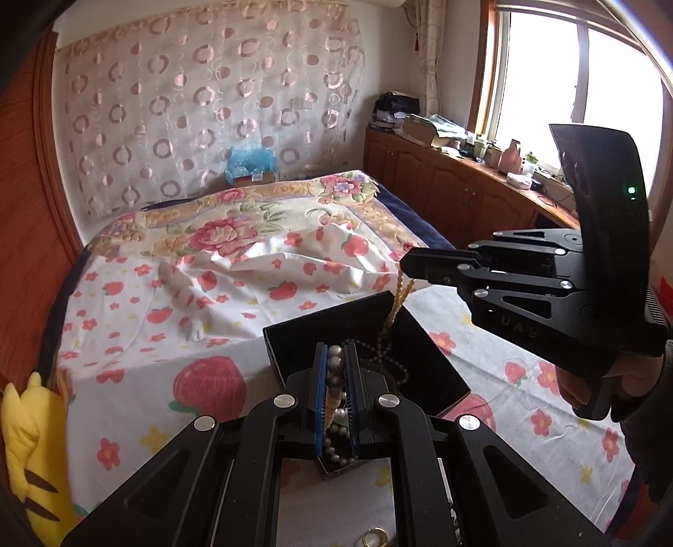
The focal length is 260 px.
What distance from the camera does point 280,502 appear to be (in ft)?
0.47

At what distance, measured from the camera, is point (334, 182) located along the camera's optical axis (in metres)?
1.25

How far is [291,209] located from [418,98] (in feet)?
5.07

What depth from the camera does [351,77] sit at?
4.891 ft

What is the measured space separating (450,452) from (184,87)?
6.445 feet

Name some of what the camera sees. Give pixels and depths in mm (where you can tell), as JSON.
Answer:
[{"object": "gold ring", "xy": [375, 537]}, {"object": "open black square jewelry box", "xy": [438, 375], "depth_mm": 202}]

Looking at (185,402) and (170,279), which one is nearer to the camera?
(185,402)

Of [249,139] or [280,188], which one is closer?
[280,188]

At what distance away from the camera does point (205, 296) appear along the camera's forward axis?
58.3 centimetres

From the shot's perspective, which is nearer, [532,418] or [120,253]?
[532,418]

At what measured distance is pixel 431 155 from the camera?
1.42 metres

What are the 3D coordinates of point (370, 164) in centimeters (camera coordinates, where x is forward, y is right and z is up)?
(200.0, 29.2, 102.7)

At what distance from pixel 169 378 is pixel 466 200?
5.062 ft

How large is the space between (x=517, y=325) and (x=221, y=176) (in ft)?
6.51

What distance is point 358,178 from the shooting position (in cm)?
126.9

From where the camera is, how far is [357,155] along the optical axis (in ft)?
6.58

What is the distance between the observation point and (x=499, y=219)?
1136 millimetres

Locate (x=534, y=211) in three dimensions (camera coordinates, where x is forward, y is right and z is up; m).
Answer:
(0.932, 0.948, 0.356)
